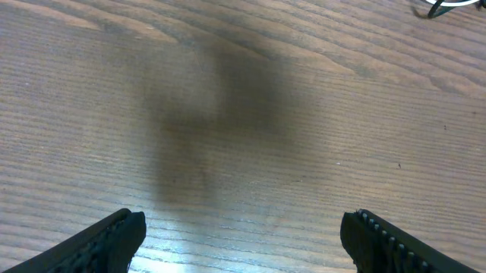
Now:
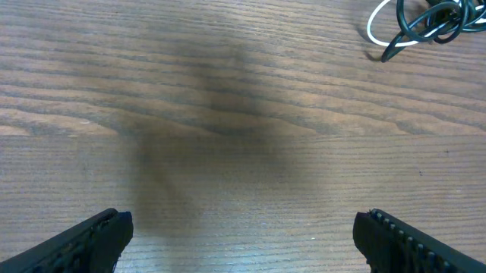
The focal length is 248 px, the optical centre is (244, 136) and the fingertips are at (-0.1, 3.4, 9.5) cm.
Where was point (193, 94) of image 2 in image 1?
[247, 19]
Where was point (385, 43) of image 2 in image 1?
[433, 1]
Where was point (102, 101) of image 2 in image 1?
[166, 12]
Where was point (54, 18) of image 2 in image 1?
out of view
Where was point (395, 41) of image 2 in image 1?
[442, 1]
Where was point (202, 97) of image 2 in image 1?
[255, 23]
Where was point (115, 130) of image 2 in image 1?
[175, 38]
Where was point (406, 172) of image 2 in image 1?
[432, 124]
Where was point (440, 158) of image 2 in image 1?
[466, 118]
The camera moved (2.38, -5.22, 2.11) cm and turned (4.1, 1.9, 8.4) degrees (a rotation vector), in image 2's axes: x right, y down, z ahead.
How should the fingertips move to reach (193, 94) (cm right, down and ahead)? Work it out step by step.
In image 1: (247, 19)
Lens distortion: small
Without the rotation = (247, 19) rotated by (-4.1, -1.9, -8.4) degrees = (223, 41)
Disparity in y = 41 - 94 = -53 px
Pixels from centre = 41 - 136 = -95 px
Depth = (focal length * move down - pixels from centre * move ahead) / disparity = (248 * (-5.22) - (-95) * 2.11) / (-53) = (-1294.56 - (-200.45)) / (-53) = -1094.11 / (-53) = 20.6 cm
Right of the camera = (x - centre x) * depth / focal length = (193 - 244) * 20.6 / 248 = -4.2 cm
Down from the camera = (y - centre y) * depth / focal length = (94 - 136) * 20.6 / 248 = -3.5 cm
Offset = (right, down, depth) - fingertips = (-4.2, -3.5, 20.6) - (-0.1, 3.4, 9.5) = (-4.1, -6.9, 11.1) cm
Would closing now pinch that exact spot? no
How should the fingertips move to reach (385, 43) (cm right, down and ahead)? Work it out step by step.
In image 1: (433, 1)
Lens distortion: small
Without the rotation = (433, 1) rotated by (-4.1, -1.9, -8.4) degrees = (395, 2)
Disparity in y = 2 - 43 = -41 px
Pixels from centre = 2 - 136 = -134 px
Depth = (focal length * move down - pixels from centre * move ahead) / disparity = (248 * (-5.22) - (-134) * 2.11) / (-41) = (-1294.56 - (-282.74)) / (-41) = -1011.82 / (-41) = 24.7 cm
Right of the camera ≈ 14.2 cm
Down from the camera ≈ -9.4 cm
Offset = (right, down, depth) - fingertips = (14.2, -9.4, 24.7) - (-0.1, 3.4, 9.5) = (14.3, -12.8, 15.2) cm
Would closing now pinch that exact spot? no
